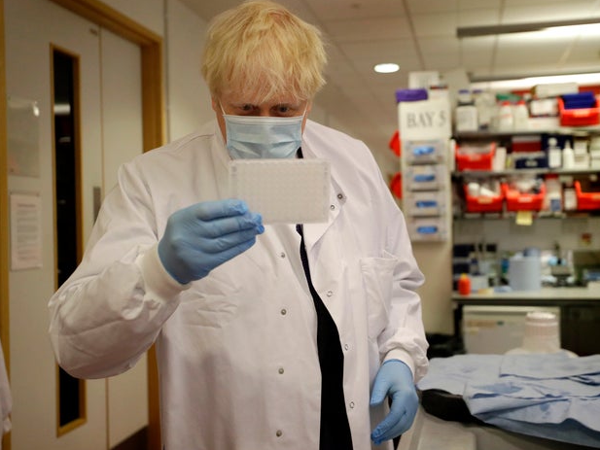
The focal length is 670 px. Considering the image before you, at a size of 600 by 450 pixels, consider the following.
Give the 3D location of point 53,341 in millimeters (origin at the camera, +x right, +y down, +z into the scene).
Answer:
(-405, 192, 1109)

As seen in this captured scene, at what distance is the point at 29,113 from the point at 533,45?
442 cm

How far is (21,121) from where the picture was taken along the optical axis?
9.43 feet

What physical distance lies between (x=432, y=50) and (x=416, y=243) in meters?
2.29

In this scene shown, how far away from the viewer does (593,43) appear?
5755mm

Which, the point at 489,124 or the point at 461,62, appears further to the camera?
the point at 461,62

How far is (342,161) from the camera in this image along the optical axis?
4.91 ft

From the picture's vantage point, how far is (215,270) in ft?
4.16

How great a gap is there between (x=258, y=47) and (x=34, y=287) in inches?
85.2

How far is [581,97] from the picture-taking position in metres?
4.54

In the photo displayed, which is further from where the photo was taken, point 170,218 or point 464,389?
point 464,389

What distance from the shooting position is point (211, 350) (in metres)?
1.24

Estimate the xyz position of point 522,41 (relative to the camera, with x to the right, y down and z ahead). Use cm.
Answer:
(188, -155, 568)

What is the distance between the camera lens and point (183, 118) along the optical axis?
436cm

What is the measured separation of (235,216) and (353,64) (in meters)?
5.67

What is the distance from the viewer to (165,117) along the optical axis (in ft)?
13.3

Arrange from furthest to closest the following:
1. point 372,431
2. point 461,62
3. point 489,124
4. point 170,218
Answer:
1. point 461,62
2. point 489,124
3. point 372,431
4. point 170,218

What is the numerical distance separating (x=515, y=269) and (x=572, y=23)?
5.41 feet

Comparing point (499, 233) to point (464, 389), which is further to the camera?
point (499, 233)

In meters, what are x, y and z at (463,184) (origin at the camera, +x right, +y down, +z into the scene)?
(1.16, -0.29, 4.79)

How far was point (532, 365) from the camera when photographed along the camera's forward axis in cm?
174

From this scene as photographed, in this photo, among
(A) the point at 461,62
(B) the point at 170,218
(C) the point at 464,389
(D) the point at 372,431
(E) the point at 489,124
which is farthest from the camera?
(A) the point at 461,62

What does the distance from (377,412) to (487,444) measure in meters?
0.27
